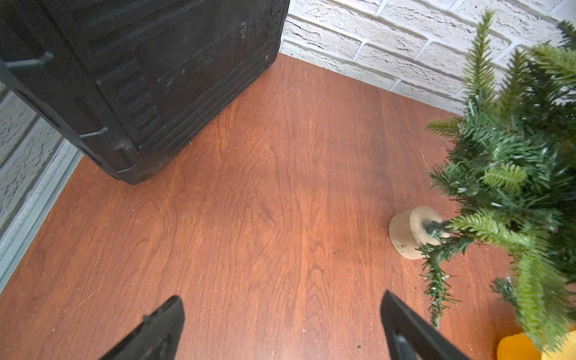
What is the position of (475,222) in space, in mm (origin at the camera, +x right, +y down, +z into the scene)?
(156, 29, 164)

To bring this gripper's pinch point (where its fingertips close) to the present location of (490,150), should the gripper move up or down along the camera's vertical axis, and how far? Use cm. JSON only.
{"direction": "up", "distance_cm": 7.7}

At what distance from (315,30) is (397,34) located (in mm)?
173

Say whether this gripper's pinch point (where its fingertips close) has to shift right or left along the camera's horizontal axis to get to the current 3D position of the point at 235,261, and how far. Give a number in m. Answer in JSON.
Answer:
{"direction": "left", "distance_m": 0.066}

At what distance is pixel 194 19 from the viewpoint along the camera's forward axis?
19.3cm

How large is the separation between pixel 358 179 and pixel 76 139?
38.2 cm

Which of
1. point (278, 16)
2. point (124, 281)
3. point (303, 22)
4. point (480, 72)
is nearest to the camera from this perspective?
point (480, 72)

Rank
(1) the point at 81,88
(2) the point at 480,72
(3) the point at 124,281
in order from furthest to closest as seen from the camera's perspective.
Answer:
(3) the point at 124,281, (2) the point at 480,72, (1) the point at 81,88

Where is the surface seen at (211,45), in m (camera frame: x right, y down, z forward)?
(-0.083, -0.150, 0.231)

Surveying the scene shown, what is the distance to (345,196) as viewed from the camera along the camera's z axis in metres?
0.358

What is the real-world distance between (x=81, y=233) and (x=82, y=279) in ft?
0.170

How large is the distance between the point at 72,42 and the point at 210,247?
22.5cm

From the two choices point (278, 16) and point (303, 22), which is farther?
point (303, 22)

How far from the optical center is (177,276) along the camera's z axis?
0.255 m

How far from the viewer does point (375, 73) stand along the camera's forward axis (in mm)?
504

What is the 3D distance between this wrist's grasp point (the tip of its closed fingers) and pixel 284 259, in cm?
20.5

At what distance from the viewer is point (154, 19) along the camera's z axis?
6.39 inches

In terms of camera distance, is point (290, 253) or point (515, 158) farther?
point (290, 253)

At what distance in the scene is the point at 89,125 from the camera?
6.64 inches

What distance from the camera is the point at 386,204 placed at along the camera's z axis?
374mm

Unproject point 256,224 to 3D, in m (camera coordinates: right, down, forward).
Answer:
(-0.041, 0.057, 0.303)

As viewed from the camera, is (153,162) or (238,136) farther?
(238,136)

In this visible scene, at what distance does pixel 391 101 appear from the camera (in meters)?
0.491

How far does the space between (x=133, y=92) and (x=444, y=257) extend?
38.9 cm

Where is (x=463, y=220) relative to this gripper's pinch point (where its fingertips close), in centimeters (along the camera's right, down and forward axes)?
(14.8, -2.3, 7.0)

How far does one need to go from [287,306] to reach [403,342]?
0.216m

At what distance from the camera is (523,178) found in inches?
7.49
